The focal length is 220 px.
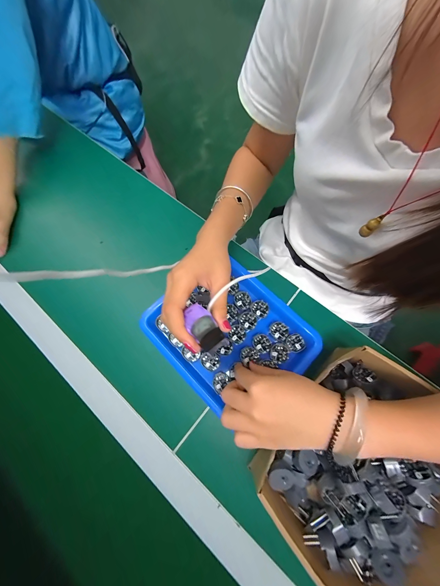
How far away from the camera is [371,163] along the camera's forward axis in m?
0.176

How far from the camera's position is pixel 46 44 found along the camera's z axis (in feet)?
1.579

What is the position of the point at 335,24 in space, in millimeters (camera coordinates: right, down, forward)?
(80, -185, 148)

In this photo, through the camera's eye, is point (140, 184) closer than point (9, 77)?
No

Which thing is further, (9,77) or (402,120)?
(9,77)

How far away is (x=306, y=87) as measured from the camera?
0.185m

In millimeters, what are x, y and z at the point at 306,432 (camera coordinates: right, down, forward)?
(77, 125, 204)

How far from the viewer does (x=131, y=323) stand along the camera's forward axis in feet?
1.739

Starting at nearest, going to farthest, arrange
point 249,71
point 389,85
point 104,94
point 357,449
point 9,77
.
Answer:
point 389,85 < point 357,449 < point 249,71 < point 9,77 < point 104,94

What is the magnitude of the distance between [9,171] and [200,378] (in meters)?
0.503

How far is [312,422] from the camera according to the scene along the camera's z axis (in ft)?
0.665

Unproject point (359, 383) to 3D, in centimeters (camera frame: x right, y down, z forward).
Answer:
(17.7, 11.4, 28.5)

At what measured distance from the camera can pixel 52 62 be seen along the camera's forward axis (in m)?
0.513

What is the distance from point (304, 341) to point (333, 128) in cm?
25.3

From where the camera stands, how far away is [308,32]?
0.519 feet

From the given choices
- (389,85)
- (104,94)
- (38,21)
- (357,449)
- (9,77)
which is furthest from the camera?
(104,94)

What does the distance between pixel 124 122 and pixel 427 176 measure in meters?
0.819

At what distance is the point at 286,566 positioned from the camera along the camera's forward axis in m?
0.264

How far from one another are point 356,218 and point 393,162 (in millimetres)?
57

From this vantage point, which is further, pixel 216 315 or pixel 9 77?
pixel 9 77

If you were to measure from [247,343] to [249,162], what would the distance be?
0.873 ft

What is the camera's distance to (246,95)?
23.8 cm
